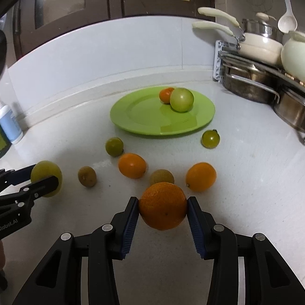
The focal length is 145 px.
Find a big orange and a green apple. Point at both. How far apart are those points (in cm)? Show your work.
Big orange: at (163, 206), depth: about 10.2 cm
Green apple: at (181, 99), depth: about 25.9 cm
Difference across the image: about 15.6 cm
Depth difference = 25.9 - 10.2 = 15.7 cm
Total distance = sqrt(difference across the image^2 + depth difference^2) = sqrt(15.6^2 + 15.7^2) = 22.1 cm
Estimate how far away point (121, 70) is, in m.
0.371
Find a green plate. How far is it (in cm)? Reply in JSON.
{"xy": [142, 117], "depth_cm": 28.2}
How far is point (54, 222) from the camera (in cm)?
14.1
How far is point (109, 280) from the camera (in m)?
0.039
